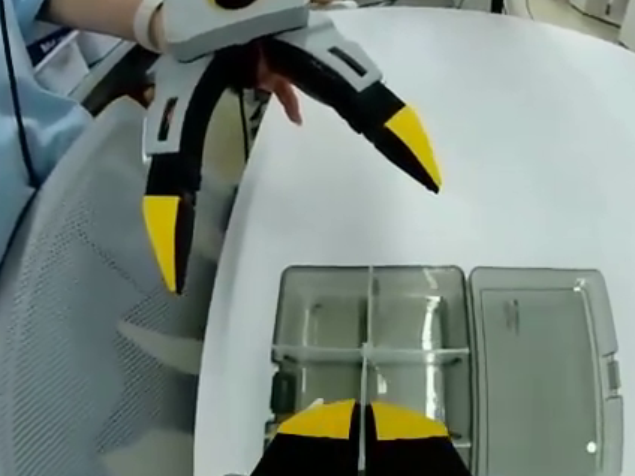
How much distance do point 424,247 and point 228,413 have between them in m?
0.20

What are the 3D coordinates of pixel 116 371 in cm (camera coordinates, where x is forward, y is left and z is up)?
(21.6, 17.8, -10.8)

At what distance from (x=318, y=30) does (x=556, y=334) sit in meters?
0.24

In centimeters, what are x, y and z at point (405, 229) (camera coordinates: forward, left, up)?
(25.2, -7.1, 0.7)

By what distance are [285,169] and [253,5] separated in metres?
0.20

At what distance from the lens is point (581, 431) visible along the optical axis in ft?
0.40

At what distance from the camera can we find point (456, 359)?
17.6 centimetres

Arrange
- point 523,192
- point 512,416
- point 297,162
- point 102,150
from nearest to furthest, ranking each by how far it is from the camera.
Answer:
point 512,416 < point 102,150 < point 523,192 < point 297,162

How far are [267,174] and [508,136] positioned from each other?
258 mm

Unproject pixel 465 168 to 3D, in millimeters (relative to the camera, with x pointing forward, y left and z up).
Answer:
(272, -137, 68)

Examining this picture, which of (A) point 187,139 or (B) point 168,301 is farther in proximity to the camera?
(B) point 168,301

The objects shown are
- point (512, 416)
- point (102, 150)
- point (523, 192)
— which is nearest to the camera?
point (512, 416)

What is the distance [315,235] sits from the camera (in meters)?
0.27

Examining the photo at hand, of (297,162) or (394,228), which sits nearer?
(394,228)

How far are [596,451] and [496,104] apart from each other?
14.58 inches

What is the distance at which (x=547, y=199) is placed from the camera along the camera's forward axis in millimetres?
237

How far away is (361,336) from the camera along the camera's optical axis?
214mm

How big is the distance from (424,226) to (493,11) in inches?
31.69

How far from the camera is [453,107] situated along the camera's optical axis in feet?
1.05

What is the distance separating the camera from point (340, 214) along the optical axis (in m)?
0.27

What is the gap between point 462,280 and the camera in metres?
0.18

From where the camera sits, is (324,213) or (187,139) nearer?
(187,139)

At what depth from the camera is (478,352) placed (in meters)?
0.16
